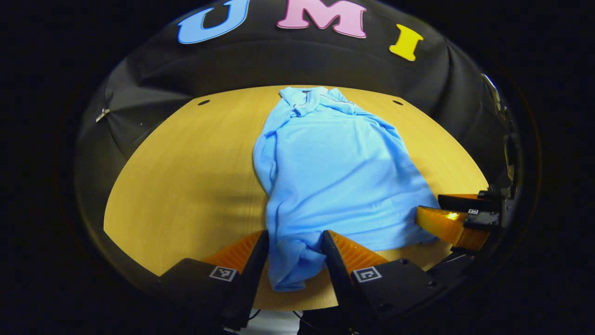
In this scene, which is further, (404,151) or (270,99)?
(270,99)

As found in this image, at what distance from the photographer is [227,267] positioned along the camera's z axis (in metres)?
0.07

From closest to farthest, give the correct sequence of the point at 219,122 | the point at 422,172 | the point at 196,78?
the point at 422,172 → the point at 219,122 → the point at 196,78

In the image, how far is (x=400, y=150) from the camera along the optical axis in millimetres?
223

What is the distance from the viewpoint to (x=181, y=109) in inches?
16.88

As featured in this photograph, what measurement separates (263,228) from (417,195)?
20.8 centimetres

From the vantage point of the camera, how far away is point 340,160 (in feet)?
0.70

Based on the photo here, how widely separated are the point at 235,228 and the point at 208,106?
484 millimetres

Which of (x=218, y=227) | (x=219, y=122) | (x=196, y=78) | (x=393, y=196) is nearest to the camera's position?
(x=218, y=227)

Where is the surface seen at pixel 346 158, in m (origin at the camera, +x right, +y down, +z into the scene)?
(0.069, -0.021, 0.218)

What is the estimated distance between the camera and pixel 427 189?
0.17 metres

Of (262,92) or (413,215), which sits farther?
(262,92)

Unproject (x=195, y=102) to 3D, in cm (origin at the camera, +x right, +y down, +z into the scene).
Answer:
(-44.9, -33.2, 46.5)

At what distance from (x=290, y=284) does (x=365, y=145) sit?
0.25 meters

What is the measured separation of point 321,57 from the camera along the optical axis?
0.42m

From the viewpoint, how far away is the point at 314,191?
0.572 ft

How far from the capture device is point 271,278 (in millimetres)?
98

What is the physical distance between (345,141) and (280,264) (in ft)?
0.74

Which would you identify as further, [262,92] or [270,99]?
[262,92]

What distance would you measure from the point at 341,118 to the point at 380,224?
25.7 centimetres

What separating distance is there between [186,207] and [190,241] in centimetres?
5.5

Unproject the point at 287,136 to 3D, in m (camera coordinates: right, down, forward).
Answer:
(-0.022, -0.066, 0.252)

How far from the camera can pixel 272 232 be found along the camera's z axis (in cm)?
13.7
